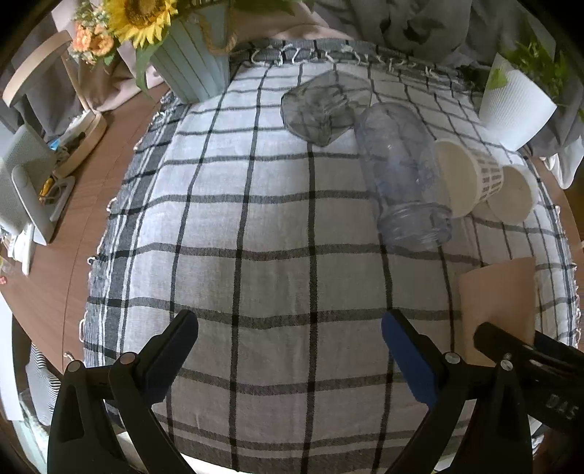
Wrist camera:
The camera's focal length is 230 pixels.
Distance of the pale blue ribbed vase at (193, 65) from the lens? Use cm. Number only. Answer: 21.5
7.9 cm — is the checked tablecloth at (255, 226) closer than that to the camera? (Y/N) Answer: N
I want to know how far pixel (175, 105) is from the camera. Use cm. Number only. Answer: 27.4
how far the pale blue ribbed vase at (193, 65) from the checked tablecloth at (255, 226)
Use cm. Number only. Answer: 25.8
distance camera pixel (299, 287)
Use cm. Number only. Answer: 16.8
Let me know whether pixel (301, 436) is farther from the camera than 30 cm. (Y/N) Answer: N
